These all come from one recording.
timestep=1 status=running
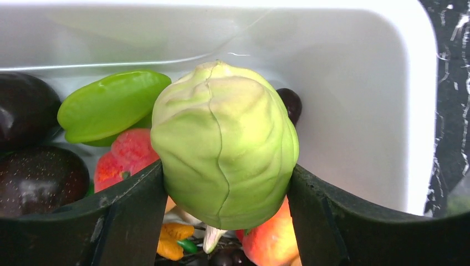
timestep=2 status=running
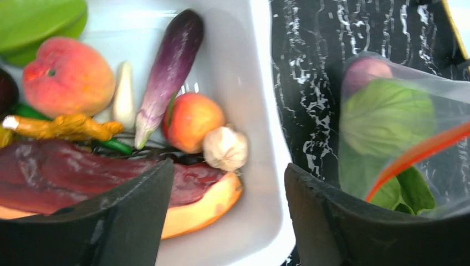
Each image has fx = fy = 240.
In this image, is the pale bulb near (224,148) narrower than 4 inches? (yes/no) Yes
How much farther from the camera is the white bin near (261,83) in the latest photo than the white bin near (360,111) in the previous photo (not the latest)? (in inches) 1.7 inches
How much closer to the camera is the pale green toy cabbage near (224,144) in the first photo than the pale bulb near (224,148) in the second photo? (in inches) 5.3 inches
